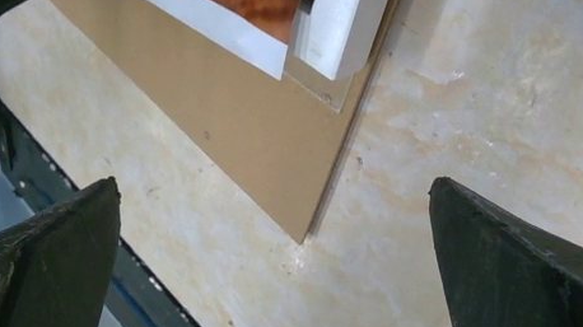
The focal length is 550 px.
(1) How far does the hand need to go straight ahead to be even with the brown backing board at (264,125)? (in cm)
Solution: 10.9
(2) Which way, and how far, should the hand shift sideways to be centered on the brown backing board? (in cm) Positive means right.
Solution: -1.0
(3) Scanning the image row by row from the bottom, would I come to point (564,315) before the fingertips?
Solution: yes
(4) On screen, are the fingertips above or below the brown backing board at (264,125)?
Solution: below
